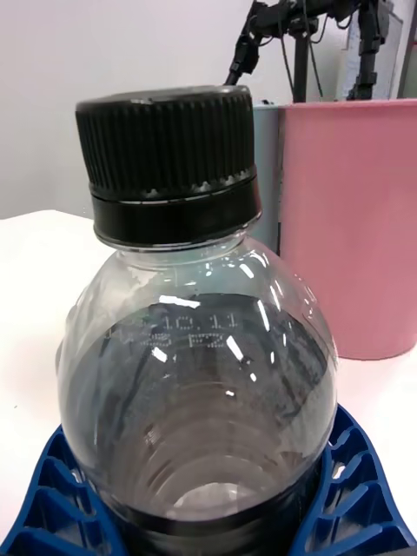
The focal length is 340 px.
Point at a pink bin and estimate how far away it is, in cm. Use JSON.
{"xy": [349, 205], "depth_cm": 26.7}
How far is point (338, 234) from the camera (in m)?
0.28
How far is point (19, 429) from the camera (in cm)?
26.6
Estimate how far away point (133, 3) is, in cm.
145.1
